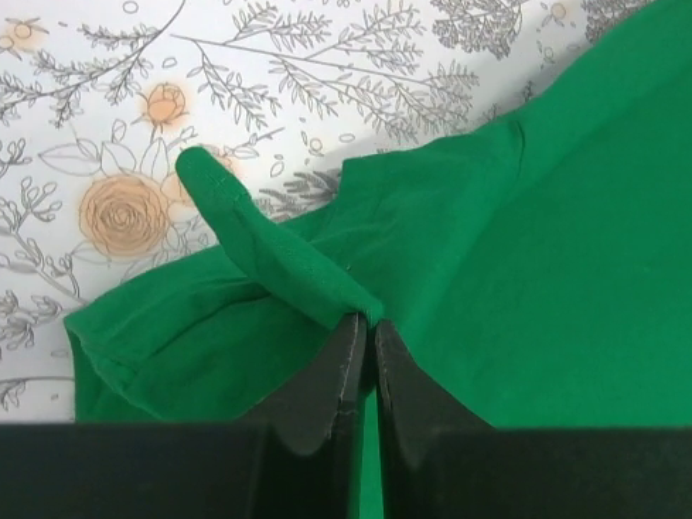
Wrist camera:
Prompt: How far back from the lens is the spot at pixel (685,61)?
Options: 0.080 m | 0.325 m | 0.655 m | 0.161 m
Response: 0.325 m

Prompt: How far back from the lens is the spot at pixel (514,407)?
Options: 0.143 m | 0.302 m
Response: 0.302 m

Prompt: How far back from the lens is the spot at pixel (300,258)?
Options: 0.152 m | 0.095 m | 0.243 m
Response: 0.152 m

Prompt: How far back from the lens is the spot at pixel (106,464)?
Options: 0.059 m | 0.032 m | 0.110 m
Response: 0.032 m

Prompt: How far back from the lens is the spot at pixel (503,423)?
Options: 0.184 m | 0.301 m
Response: 0.301 m

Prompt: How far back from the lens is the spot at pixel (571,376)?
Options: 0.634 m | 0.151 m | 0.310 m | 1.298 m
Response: 0.310 m

